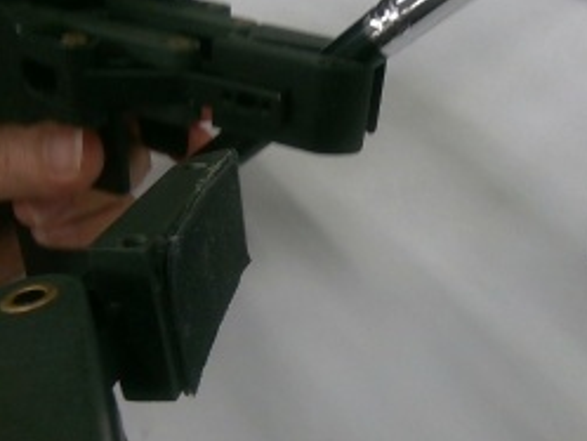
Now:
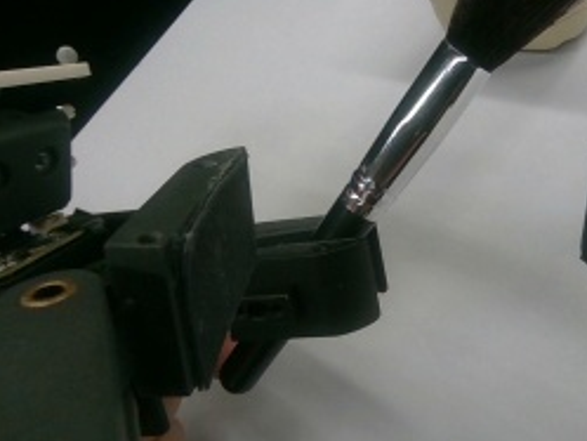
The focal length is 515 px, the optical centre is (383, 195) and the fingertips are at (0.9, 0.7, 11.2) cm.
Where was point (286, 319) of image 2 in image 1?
[271, 120]
